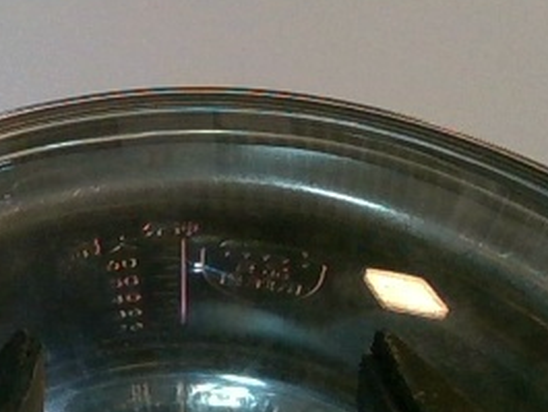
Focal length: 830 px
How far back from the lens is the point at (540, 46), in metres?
0.386

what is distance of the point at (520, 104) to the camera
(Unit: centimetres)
36.6

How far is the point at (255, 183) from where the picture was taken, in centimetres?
17.5

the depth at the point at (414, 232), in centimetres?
17.8

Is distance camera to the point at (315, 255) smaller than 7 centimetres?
no

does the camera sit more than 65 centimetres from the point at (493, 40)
no

